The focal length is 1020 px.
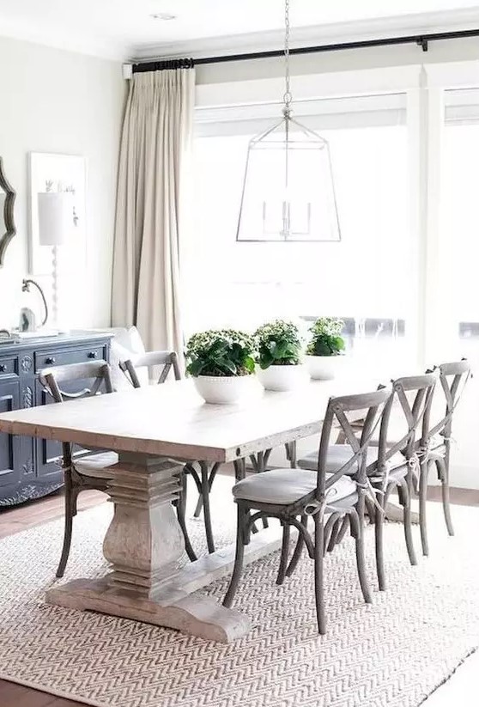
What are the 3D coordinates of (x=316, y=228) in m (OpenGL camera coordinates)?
(0.32, 0.51, -4.18)

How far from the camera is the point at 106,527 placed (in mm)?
5109

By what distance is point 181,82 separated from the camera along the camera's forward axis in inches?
256

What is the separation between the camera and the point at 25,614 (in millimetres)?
3869

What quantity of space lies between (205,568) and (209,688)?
2.75 feet

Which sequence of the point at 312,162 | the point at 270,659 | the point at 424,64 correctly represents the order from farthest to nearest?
the point at 424,64, the point at 312,162, the point at 270,659

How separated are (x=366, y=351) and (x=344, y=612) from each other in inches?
102

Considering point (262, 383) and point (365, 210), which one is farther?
point (365, 210)

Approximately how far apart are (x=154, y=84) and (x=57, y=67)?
2.29 feet

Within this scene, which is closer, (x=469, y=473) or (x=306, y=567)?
(x=306, y=567)

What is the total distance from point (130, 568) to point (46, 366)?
1968 mm

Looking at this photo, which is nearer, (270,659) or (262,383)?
(270,659)

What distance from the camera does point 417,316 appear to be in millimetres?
5945

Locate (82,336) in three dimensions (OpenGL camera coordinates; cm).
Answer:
(-89, 10, -579)

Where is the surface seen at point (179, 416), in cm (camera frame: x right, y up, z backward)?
(-23, -24, -387)

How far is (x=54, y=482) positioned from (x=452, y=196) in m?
2.80

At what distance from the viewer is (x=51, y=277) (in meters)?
6.20

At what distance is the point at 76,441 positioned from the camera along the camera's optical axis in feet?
11.7

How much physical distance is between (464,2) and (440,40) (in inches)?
15.2

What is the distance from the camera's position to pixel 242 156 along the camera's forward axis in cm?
657

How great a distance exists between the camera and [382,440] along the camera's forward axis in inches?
158

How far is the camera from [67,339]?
564cm

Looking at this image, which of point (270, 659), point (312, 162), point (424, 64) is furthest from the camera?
point (424, 64)
